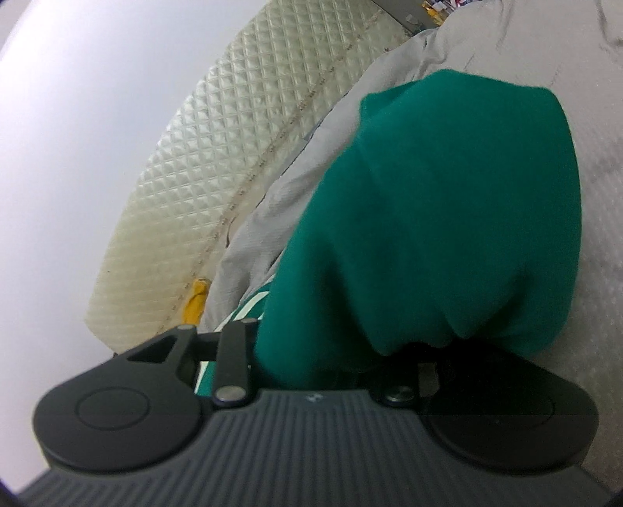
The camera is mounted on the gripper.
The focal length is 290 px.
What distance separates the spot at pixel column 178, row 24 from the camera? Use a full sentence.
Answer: The distance between the lens and the spot at pixel column 178, row 24 is 81.2 cm.
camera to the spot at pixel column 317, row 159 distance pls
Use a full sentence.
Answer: From the lens, the spot at pixel column 317, row 159 is about 54.4 cm away.
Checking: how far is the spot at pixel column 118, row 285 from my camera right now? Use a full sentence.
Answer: In this image, the depth of the spot at pixel column 118, row 285 is roughly 93.7 cm.
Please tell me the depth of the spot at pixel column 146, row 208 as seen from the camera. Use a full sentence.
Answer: The distance between the lens and the spot at pixel column 146, row 208 is 90.0 cm.
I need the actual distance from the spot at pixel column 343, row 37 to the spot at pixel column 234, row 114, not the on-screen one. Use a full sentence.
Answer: The 3D distance between the spot at pixel column 343, row 37 and the spot at pixel column 234, row 114 comes to 47.2 cm.
